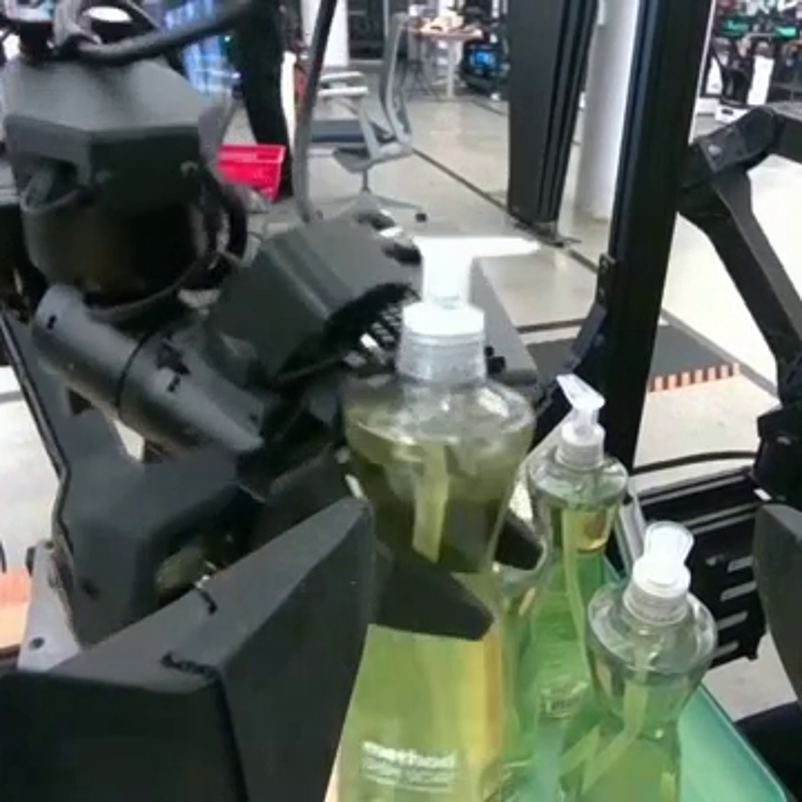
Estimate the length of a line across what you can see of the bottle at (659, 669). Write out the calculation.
Real size ≈ 5.0 cm
Endpoints: (591, 657), (701, 677)
Size in the image = sqrt((701 - 591)^2 + (677 - 657)^2) = 112 px
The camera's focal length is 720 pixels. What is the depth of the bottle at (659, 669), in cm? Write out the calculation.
Depth = focal length * real size / size in the image = 720 * 5.0 / 112 = 32.1 cm
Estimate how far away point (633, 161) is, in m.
0.463
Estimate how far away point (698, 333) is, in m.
3.156
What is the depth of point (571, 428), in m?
0.423
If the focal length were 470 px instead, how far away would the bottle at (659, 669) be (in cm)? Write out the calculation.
Depth = focal length * real size / size in the image = 470 * 5.0 / 112 = 21.0 cm
